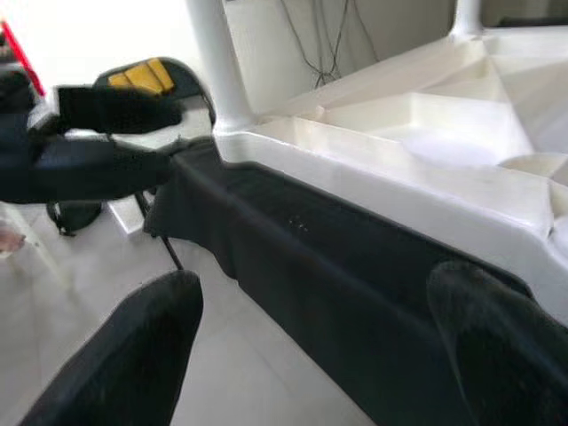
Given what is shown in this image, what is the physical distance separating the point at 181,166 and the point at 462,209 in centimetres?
33.5

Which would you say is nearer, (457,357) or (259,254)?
(457,357)

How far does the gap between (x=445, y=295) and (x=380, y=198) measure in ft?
0.587

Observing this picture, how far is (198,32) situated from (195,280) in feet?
0.957

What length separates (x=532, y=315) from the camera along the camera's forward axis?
69mm

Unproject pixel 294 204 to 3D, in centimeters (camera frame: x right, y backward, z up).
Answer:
(0.8, -31.2, 0.6)

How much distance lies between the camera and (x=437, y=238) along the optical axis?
228 mm

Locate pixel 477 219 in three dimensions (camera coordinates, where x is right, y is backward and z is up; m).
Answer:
(0.111, -0.205, -0.005)

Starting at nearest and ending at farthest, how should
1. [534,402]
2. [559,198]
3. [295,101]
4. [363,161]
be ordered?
[534,402], [559,198], [363,161], [295,101]

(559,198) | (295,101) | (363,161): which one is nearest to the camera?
(559,198)

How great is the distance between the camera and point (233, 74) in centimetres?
35.6

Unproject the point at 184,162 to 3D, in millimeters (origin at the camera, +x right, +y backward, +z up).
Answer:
(-124, -442, 60)

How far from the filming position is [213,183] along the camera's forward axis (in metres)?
0.383

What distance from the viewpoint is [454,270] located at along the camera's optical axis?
8.9cm

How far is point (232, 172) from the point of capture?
396 millimetres

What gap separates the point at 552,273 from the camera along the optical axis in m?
0.169

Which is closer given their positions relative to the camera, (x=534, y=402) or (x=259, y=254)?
(x=534, y=402)

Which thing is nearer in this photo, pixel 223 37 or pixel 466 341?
pixel 466 341

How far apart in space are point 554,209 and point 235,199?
0.806 ft

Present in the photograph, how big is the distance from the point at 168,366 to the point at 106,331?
1.6 cm

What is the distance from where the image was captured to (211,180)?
1.277ft

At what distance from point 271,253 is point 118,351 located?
0.230m

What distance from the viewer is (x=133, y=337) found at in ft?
0.222
